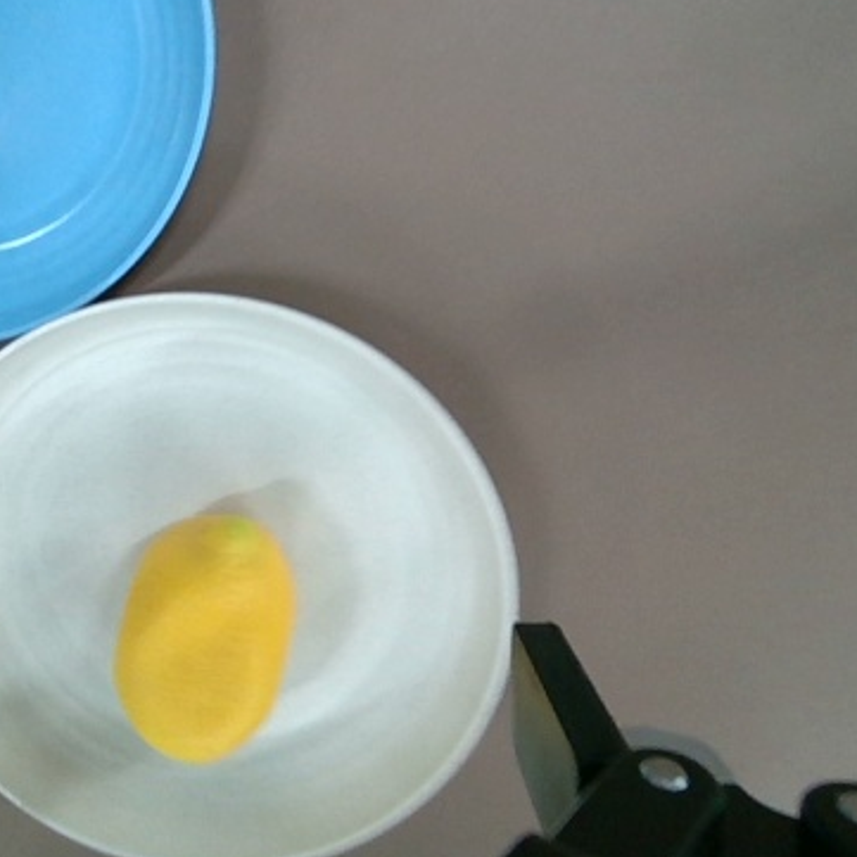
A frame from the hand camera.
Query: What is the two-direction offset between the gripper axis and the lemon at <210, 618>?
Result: Left: 0.7 inches, down: 2.2 inches
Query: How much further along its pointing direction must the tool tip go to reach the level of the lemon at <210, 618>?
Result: Approximately 5.0 inches
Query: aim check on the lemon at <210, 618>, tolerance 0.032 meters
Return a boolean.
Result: False
